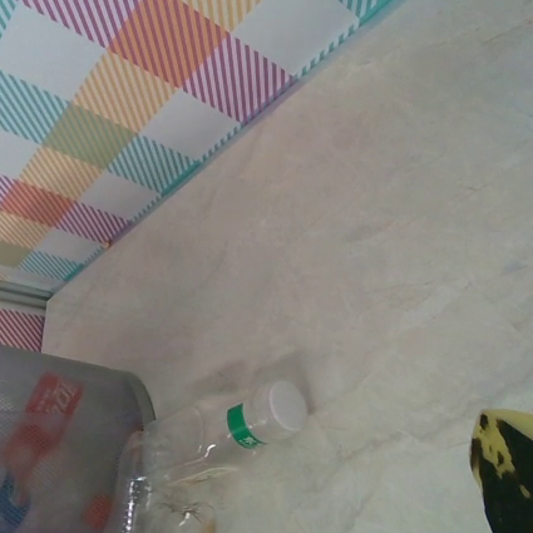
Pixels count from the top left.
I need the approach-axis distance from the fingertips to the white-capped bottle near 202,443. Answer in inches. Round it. Approximately 9 in.
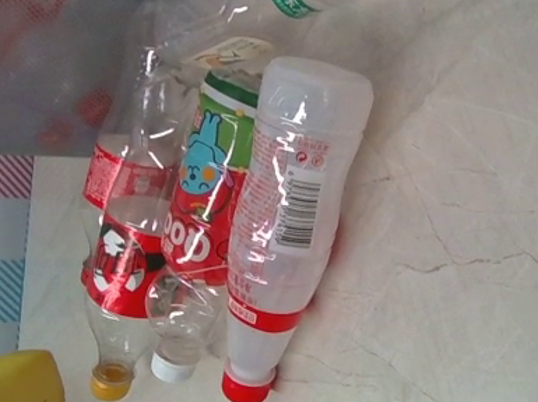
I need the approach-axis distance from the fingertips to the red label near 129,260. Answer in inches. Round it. Approximately 9 in.
